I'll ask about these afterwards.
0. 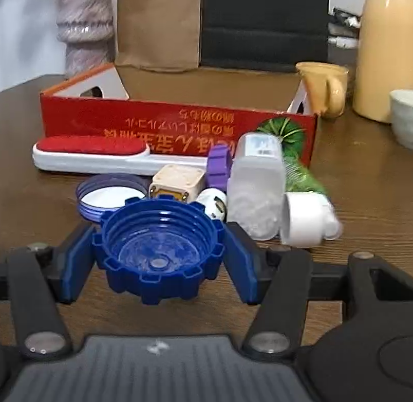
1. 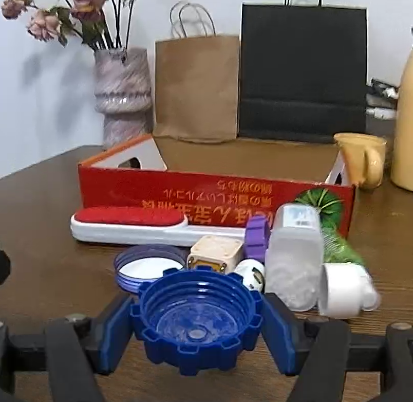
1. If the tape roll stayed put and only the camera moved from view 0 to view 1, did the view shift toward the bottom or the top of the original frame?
the top
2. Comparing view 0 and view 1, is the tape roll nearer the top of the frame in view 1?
no
